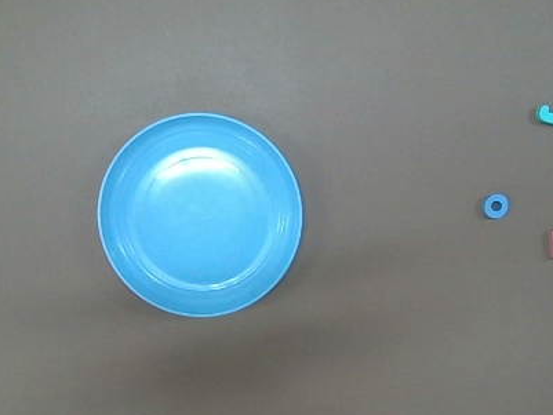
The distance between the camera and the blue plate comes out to fifty-three centimetres.
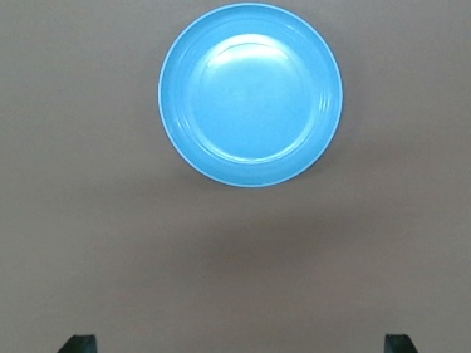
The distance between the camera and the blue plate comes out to fifty-four centimetres.
